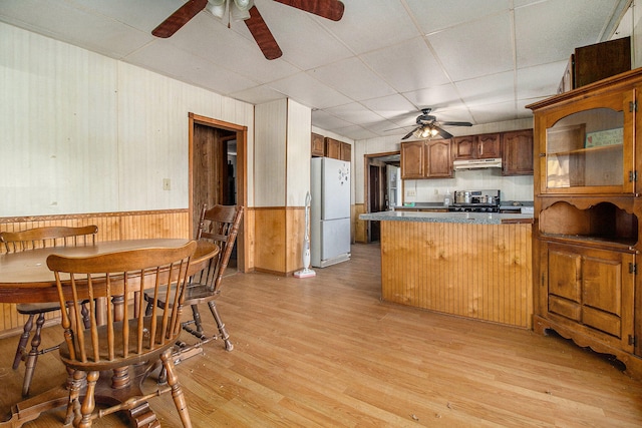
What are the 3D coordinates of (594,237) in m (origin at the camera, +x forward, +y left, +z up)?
(2.26, -2.07, -0.17)

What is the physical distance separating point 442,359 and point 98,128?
11.9ft

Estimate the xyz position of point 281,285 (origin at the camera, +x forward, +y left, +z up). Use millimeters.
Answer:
(3814, 506, -910)

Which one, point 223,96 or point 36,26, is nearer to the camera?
point 36,26

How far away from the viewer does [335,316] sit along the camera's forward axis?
2.78 m

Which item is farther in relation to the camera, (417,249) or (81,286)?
(417,249)

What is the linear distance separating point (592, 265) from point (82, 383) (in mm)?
3147

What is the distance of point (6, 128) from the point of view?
242 centimetres

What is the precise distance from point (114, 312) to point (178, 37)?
2292 mm

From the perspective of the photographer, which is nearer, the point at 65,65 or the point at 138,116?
the point at 65,65

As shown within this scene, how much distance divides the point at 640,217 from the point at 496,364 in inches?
48.9

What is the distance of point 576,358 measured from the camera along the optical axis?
2018 mm

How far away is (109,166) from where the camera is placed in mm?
3029

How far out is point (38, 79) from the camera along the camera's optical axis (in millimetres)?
2566

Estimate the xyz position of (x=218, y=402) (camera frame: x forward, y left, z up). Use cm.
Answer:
(161, 55, -102)

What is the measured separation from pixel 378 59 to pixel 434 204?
3930mm

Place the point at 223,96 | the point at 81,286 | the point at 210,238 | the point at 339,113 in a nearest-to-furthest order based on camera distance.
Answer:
1. the point at 81,286
2. the point at 210,238
3. the point at 223,96
4. the point at 339,113

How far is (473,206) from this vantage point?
18.2 ft

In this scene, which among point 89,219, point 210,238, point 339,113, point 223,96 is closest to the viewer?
point 210,238

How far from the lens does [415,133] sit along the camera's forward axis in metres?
4.51

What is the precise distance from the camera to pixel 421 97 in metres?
4.21

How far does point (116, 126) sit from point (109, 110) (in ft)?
0.52

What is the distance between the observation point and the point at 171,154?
140 inches
